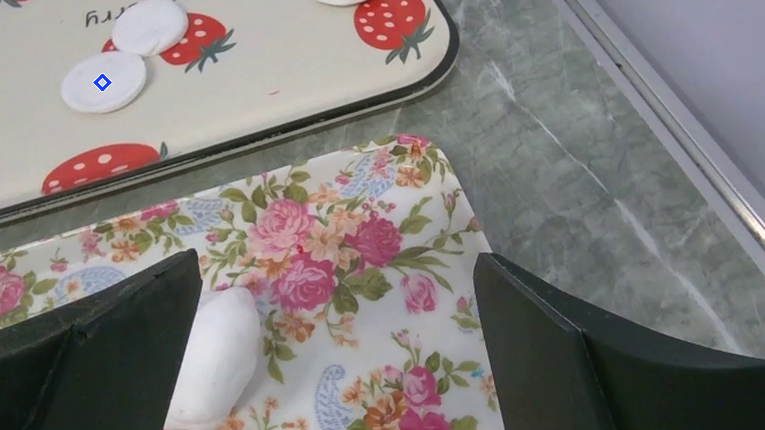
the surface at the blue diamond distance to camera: 12.4 inches
